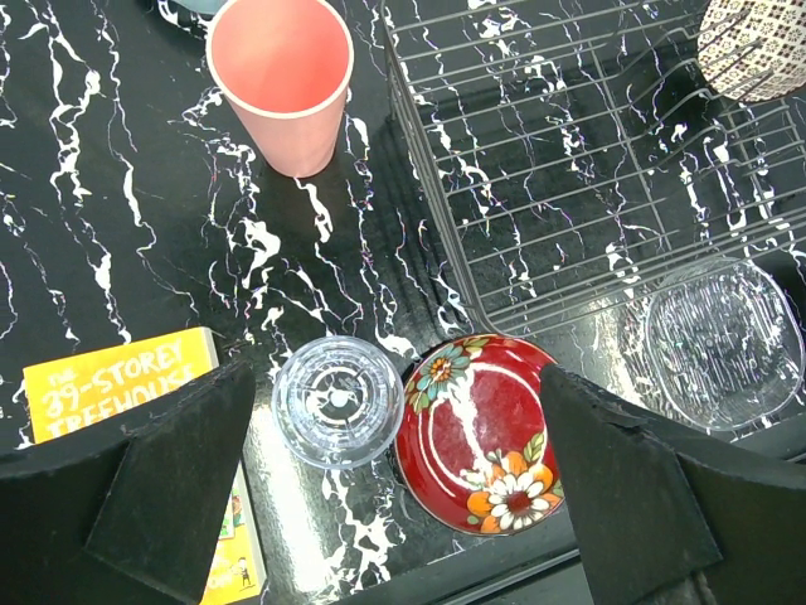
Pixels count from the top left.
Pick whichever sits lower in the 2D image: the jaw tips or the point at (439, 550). The point at (439, 550).
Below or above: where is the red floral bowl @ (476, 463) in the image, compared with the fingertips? Below.
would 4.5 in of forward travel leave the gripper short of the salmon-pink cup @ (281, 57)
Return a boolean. True
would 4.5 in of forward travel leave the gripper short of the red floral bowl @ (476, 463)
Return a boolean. False
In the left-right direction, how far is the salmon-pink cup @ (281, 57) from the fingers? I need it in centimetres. Left by 8.8 cm.
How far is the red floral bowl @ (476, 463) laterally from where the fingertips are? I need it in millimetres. Right by 60 mm.
